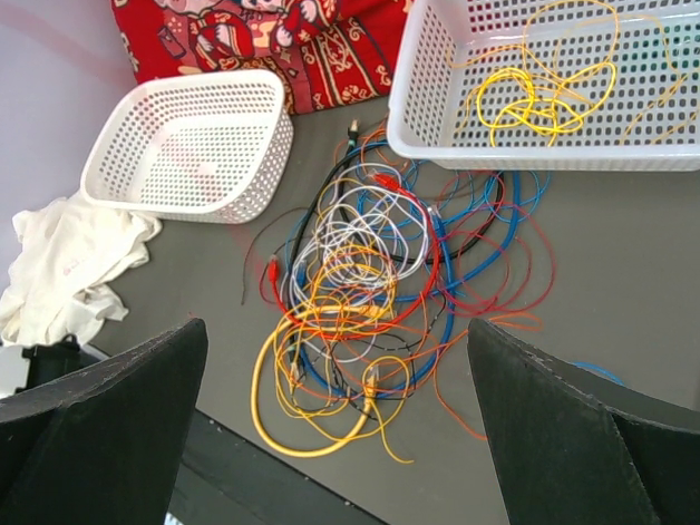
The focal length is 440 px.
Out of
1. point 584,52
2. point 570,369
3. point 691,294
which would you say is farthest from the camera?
point 584,52

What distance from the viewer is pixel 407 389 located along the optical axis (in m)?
0.473

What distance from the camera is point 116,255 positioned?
2.293ft

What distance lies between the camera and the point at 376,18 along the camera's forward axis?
0.560 meters

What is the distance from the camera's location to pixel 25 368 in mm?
482

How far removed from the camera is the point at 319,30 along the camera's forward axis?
0.571m

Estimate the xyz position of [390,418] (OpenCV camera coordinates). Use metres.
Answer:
(0.044, 0.168, 0.467)

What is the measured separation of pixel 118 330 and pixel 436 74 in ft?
1.936

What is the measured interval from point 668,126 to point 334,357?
0.443 meters

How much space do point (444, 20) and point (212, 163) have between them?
0.416 metres

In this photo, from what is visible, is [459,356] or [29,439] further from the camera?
[459,356]

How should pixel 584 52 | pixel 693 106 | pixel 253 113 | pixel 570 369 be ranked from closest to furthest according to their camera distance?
pixel 570 369 < pixel 693 106 < pixel 584 52 < pixel 253 113

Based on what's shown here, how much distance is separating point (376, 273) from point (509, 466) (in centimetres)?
42.5

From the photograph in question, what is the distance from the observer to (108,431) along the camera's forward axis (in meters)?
0.085

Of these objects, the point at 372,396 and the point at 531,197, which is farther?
the point at 531,197

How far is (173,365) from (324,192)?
51.8 cm

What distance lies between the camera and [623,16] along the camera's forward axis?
0.511m

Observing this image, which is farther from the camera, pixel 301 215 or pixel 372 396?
pixel 301 215

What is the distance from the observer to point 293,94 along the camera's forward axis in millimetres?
684

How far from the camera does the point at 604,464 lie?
0.072m

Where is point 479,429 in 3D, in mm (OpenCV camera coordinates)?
(130, 167, 434)

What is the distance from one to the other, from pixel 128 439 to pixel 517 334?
1.404 feet

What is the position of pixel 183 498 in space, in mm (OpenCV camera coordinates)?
(-199, 282, 512)
